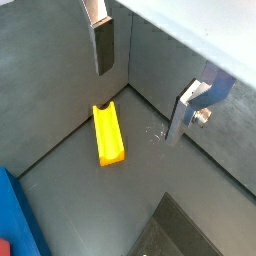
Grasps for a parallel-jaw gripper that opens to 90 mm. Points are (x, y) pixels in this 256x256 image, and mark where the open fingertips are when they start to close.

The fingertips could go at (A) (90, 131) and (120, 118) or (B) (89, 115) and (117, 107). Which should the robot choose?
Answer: A

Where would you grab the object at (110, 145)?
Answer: [[91, 138], [123, 130]]

